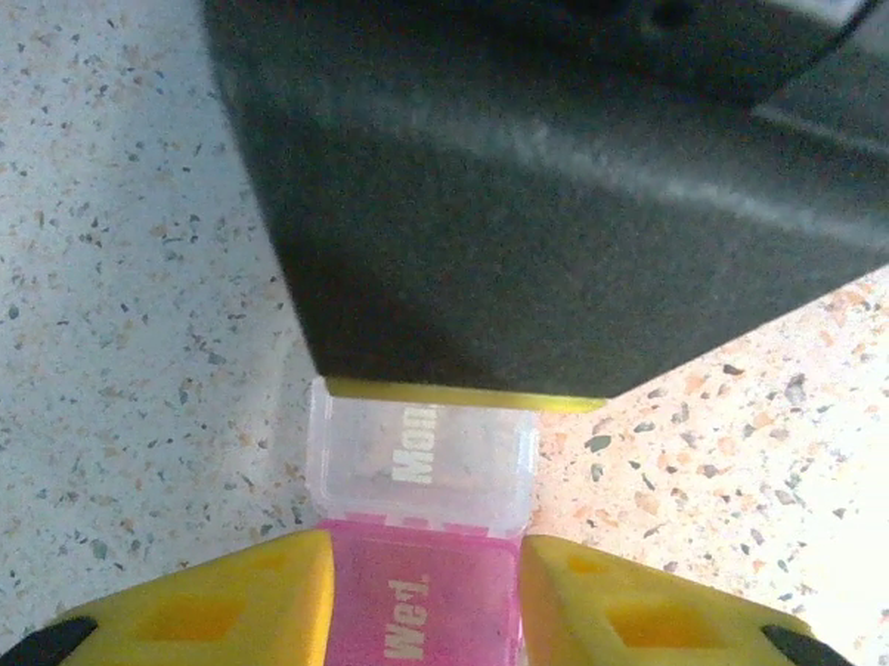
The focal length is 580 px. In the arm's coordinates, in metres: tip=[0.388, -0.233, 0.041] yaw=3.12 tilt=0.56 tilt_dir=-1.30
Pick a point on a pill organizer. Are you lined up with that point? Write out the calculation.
Pill organizer: pixel (418, 486)
Going straight down, the gripper lands at: (430, 555)
Gap right in the picture: about -0.003 m
Gap up in the picture: about 0.011 m
Picture right, in the arm's axes = (cos(yaw), sin(yaw)) = (cos(3.12), sin(3.12)) = (-1.000, 0.022)
Picture up, in the arm's axes = (-sin(yaw), cos(yaw)) = (-0.022, -1.000)
Move = gap right * picture right + gap up * picture up = -0.003 * (-1.000, 0.022) + 0.011 * (-0.022, -1.000) = (0.003, -0.011) m
Target = tip + move = (0.388, -0.233) + (0.003, -0.011) = (0.391, -0.244) m
Length of the move = sqrt(0.003^2 + (-0.011)^2) = 0.011 m
Lined up (within 0.02 m)? 0.011 < 0.02, so yes
